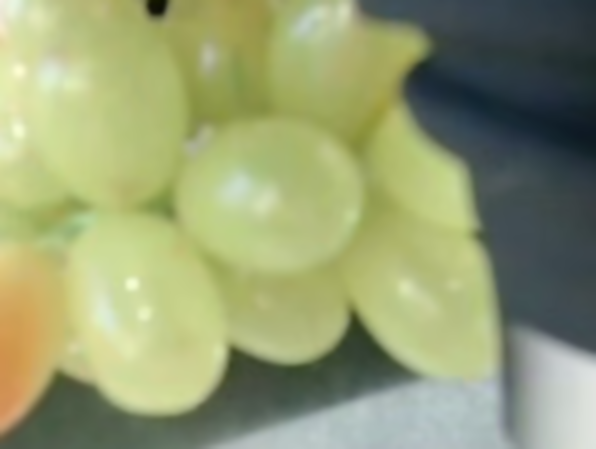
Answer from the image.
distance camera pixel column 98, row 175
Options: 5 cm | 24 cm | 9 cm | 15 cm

9 cm

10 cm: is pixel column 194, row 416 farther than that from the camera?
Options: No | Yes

Yes

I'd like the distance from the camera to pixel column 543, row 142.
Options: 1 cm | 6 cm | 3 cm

6 cm

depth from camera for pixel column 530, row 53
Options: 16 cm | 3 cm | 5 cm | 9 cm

5 cm

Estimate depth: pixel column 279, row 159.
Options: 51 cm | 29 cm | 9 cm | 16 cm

9 cm

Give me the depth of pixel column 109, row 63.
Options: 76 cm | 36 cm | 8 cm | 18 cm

8 cm

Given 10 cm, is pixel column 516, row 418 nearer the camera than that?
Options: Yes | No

Yes

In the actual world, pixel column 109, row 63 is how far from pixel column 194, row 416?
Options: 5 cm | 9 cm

9 cm

